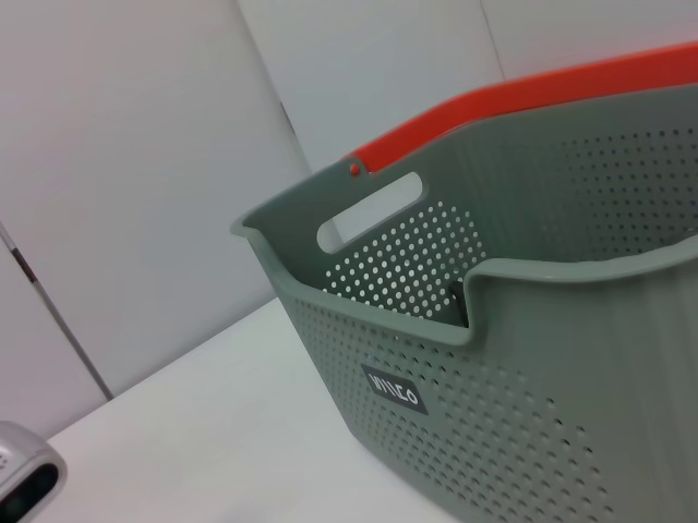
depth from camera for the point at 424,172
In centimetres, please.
It's roughly 56.6 centimetres from the lens.
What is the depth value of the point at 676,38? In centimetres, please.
Depth: 42.6 centimetres.
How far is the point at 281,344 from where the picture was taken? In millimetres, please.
It's about 754 millimetres away.
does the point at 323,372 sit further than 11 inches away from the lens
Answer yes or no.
Yes.
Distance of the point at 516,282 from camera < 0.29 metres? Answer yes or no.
Yes.
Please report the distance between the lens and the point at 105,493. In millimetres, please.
Around 618 millimetres.
